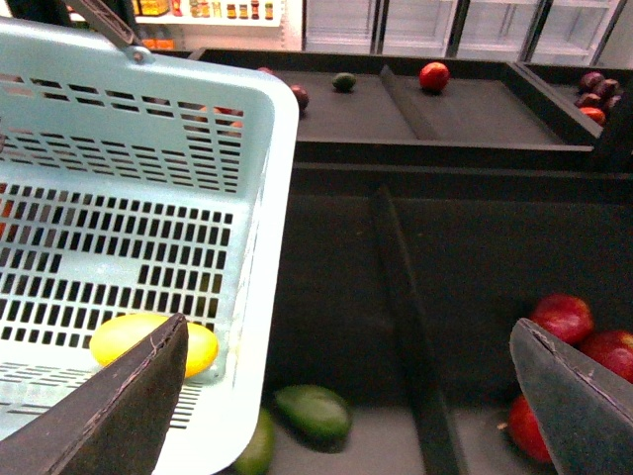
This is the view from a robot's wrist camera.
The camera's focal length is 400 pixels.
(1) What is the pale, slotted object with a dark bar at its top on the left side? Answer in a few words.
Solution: A plastic basket
(2) Quick one: depth of the point at (135,180)?
Solution: 45.6 centimetres
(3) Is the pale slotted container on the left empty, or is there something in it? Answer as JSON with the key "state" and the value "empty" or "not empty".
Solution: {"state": "not empty"}
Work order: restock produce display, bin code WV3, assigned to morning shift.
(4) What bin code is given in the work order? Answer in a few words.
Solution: WV3
(5) Judging from the image, how far is the dark divider seen at (406,298) from the point at (135,180)?
Solution: 40.6 centimetres
(6) Between the dark divider seen at (406,298) and the basket floor seen at (87,384), which is nearer the lens?
Solution: The basket floor
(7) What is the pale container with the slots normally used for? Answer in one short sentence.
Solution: It is used for holding and carrying items such as groceries.
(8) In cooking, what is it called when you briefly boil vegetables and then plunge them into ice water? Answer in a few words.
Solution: Blanching
